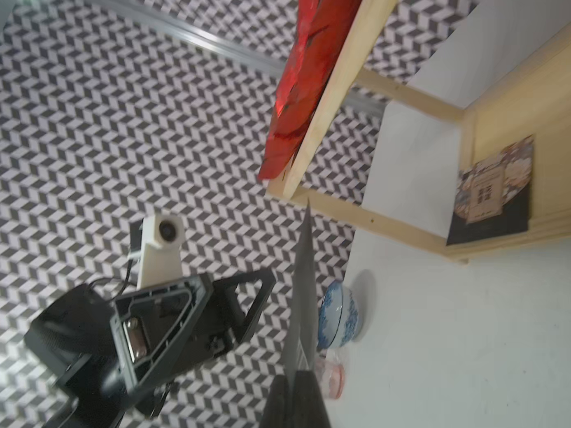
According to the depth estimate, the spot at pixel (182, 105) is sixty-seven centimetres from the camera.
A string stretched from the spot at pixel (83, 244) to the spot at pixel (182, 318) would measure fifty-three centimetres.
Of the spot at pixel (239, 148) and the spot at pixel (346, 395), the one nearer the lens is the spot at pixel (346, 395).
